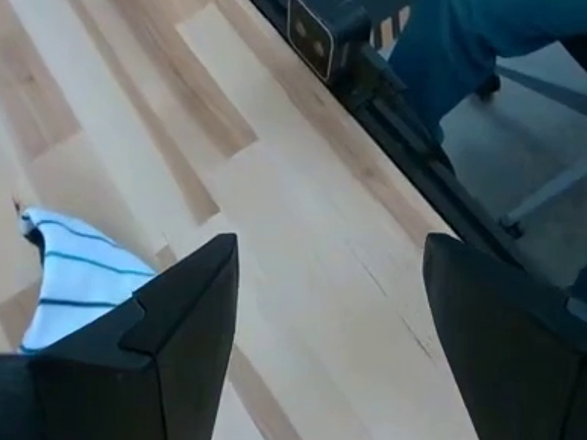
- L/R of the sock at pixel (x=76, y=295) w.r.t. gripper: left
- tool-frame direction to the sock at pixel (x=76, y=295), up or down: down
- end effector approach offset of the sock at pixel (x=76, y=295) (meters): 0.095
